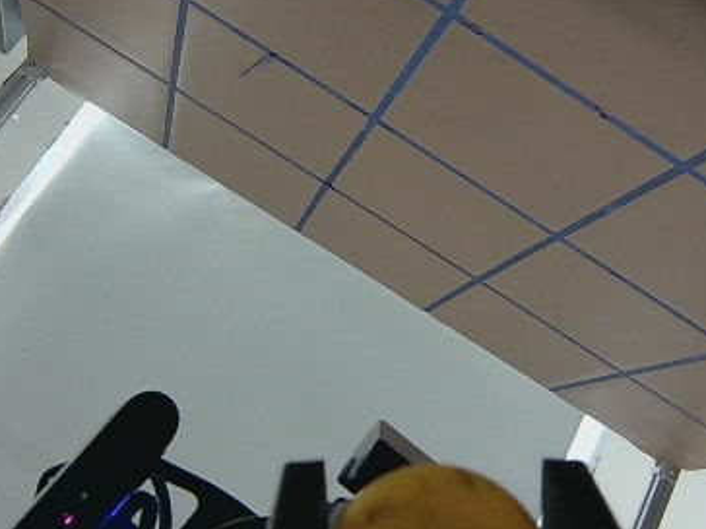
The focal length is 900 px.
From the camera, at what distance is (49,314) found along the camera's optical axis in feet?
7.764

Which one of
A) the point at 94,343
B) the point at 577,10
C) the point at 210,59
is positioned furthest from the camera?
the point at 94,343

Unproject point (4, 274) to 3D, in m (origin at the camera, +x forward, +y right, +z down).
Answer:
(2.366, -0.903, 0.024)

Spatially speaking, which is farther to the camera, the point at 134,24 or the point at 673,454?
the point at 673,454

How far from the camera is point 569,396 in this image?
4.775ft

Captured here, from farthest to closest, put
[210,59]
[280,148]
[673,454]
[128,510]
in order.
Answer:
[673,454] > [280,148] > [210,59] > [128,510]

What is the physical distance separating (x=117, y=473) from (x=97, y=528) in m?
0.019

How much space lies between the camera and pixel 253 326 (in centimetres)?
243.8

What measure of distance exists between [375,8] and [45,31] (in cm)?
62.5

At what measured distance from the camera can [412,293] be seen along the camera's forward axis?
1.400m

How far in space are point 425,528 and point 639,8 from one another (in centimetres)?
56.5

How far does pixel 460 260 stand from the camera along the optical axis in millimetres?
1193

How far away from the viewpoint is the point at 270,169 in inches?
49.03

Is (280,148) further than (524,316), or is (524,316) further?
(524,316)

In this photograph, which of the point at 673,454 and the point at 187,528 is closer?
the point at 187,528

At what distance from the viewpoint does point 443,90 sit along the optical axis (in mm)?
848

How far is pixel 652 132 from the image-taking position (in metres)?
0.745

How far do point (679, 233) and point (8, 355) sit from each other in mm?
1907

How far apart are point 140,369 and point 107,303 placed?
0.194m

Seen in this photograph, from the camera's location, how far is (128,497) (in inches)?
13.14

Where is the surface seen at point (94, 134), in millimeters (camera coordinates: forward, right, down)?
(2457, -708, -355)

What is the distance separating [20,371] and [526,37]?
76.54 inches

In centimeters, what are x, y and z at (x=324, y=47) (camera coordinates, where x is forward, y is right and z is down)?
(88.8, -2.8, -21.7)
